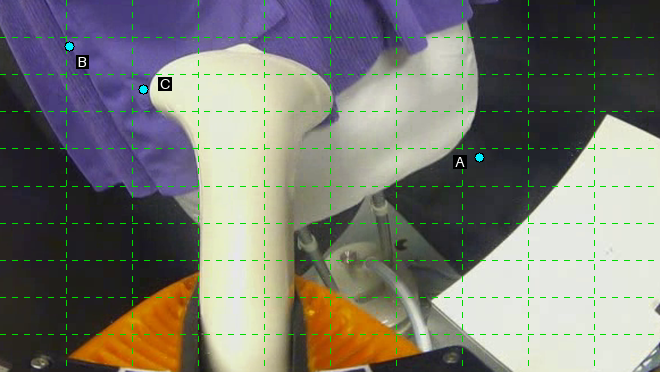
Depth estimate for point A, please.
Depth: 89.8 centimeters.
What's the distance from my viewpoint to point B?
About 18.8 centimeters from the camera.
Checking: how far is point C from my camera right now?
I'd estimate 21.6 centimeters.
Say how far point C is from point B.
Straight line: 6.6 centimeters.
